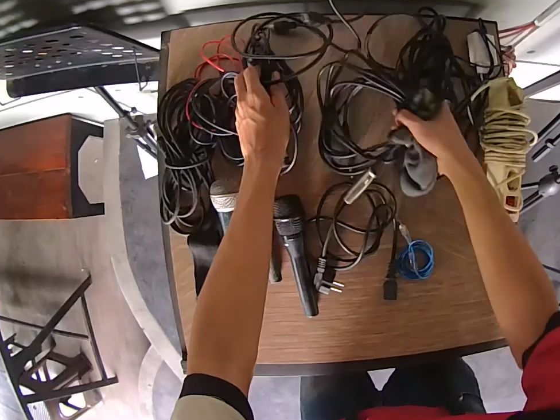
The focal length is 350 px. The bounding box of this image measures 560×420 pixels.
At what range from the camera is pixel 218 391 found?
273 millimetres

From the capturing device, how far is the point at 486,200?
347mm

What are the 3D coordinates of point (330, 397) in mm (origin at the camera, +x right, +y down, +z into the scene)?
(82, 365, 612)

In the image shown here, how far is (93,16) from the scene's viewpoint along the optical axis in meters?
0.539

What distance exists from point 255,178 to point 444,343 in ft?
1.438

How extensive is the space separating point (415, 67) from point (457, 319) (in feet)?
1.423

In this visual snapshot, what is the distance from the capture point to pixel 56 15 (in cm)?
49.8

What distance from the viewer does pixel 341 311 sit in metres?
0.557

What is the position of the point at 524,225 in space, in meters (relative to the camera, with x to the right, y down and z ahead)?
(0.987, 0.083, 1.193)

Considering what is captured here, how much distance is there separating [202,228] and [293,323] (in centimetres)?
21.4

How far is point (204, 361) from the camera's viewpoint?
297mm

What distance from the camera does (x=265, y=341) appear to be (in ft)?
1.899

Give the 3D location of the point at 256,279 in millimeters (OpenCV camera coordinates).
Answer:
(-26, 73, 365)

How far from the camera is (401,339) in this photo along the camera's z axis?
0.549m

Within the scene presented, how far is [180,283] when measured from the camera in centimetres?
57.8
